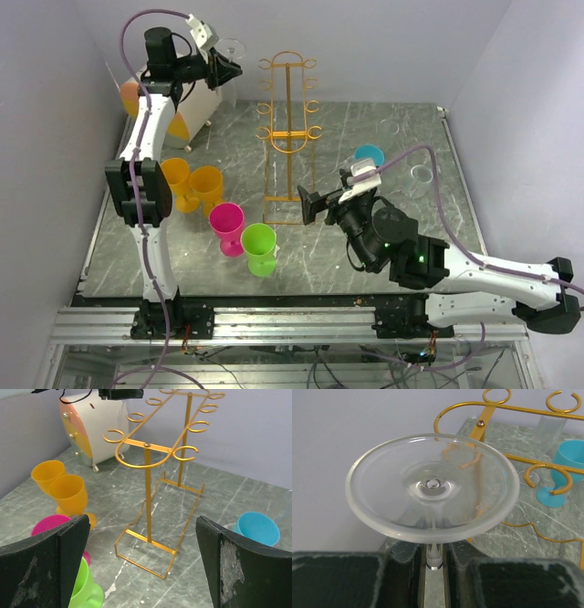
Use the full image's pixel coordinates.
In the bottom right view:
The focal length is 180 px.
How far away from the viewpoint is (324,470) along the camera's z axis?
0.873 feet

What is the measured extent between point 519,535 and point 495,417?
0.580 m

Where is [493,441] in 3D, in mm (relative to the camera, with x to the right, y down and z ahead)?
(219, -224, 693)

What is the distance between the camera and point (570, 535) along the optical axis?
444 millimetres

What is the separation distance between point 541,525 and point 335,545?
48.6 centimetres

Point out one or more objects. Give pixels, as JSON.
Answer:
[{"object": "wine glass", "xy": [432, 487]}]

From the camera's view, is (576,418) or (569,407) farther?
(569,407)

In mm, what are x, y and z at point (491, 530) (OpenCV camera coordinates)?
(144, 82, 477)

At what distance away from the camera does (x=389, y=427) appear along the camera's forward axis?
0.364m

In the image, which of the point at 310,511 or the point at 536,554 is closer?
the point at 310,511

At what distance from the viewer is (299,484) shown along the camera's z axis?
23.9 centimetres

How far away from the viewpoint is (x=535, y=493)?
20.92 inches

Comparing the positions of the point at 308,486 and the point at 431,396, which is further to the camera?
the point at 431,396

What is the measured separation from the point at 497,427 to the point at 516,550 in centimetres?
52.8

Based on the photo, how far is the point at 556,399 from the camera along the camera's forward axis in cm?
64.9

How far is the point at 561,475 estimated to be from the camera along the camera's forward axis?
1.359 ft

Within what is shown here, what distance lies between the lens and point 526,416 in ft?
2.431

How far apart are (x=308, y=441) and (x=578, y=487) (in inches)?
26.02
